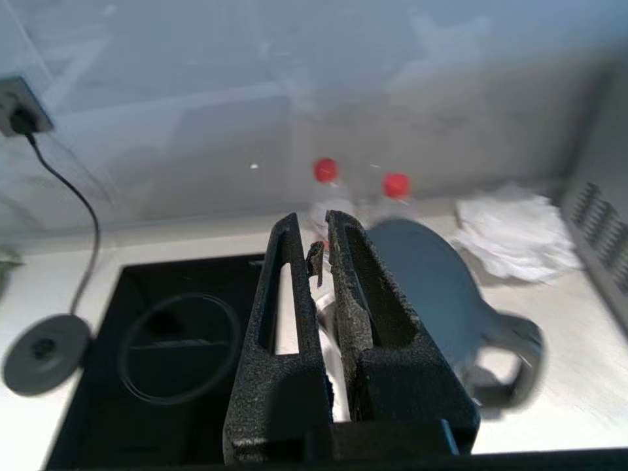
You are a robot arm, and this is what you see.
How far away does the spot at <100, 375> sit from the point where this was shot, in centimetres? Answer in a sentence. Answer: From where the picture was taken, the spot at <100, 375> is about 61.4 cm away.
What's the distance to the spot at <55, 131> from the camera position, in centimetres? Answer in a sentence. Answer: The spot at <55, 131> is at a depth of 64.5 cm.
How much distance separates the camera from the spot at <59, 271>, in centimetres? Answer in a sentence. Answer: The estimated depth of the spot at <59, 271> from the camera is 78.7 cm.
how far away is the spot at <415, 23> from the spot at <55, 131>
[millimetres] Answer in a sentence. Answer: Between the spot at <55, 131> and the spot at <415, 23>, the distance is 558 mm.
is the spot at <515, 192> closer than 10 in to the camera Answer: nope
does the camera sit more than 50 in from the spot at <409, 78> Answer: nope
